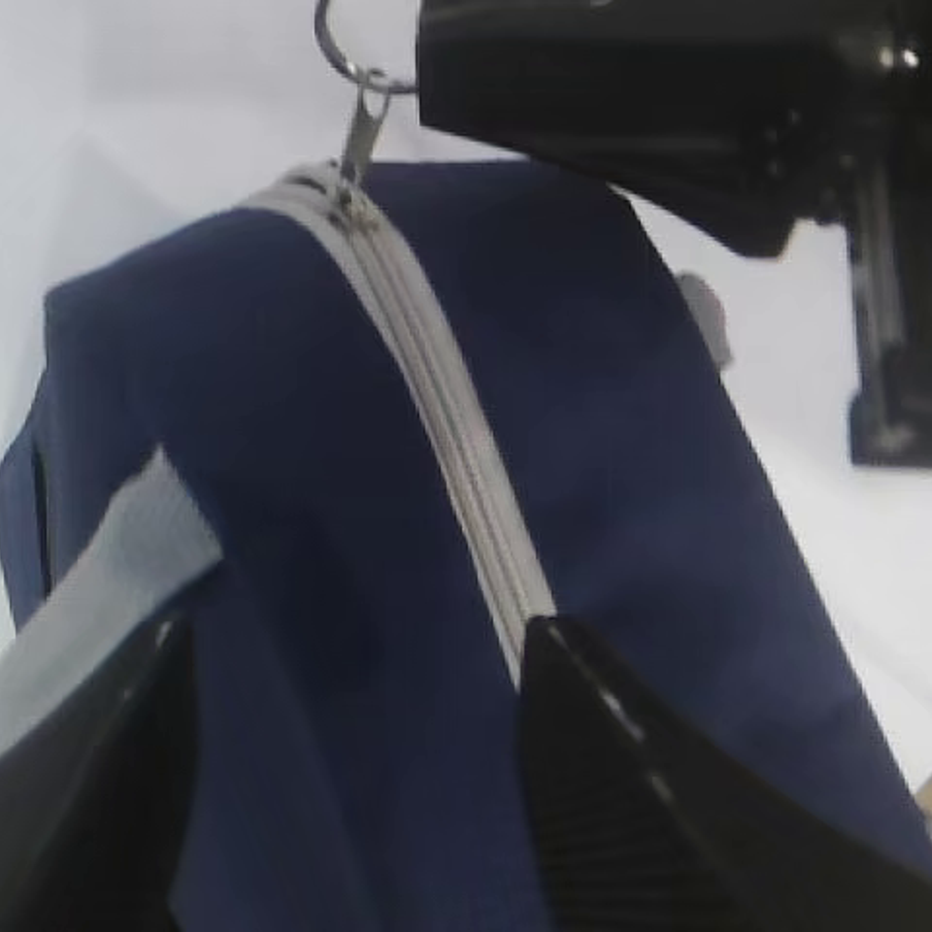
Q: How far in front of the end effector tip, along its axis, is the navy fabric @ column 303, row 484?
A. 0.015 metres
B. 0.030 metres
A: B
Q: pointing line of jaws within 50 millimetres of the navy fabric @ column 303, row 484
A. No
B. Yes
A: B
